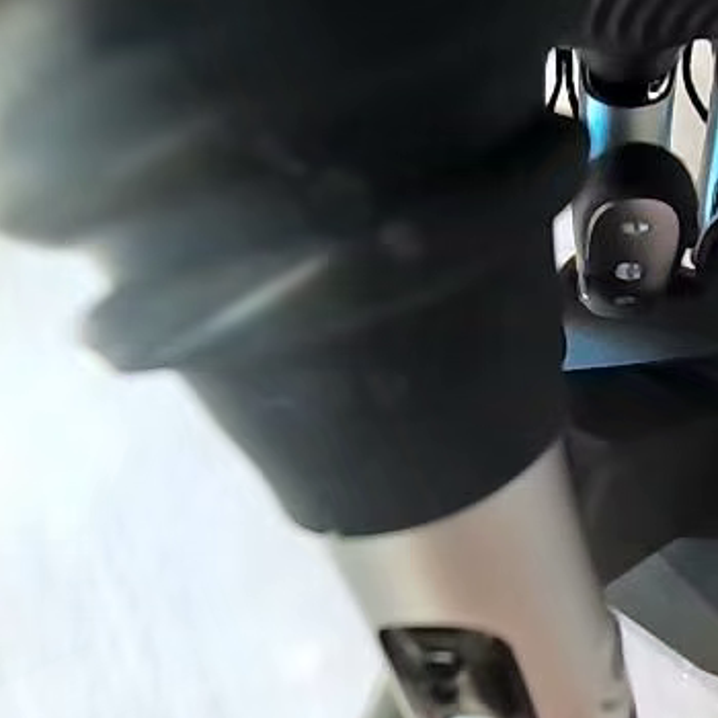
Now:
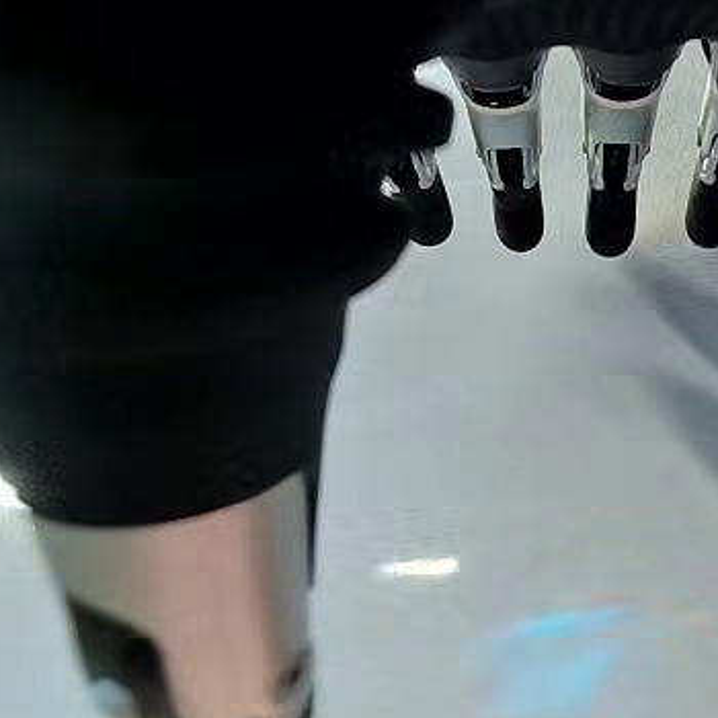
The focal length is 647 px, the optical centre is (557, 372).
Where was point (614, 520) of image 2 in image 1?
hidden
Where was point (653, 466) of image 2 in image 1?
hidden
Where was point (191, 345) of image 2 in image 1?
on the gripper
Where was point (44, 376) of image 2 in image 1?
on the gripper
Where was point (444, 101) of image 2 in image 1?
on the gripper
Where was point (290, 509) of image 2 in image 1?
on the gripper
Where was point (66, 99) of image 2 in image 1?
on the gripper
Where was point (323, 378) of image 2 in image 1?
on the gripper
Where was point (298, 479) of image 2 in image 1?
on the gripper
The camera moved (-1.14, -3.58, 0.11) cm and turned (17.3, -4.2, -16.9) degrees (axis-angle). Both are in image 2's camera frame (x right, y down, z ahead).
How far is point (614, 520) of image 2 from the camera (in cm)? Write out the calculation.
Match in image 1: hidden, so can't triangulate
Depth ≈ 22.2 cm
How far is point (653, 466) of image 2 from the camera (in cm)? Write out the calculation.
Match in image 1: hidden, so can't triangulate
Depth ≈ 22.3 cm
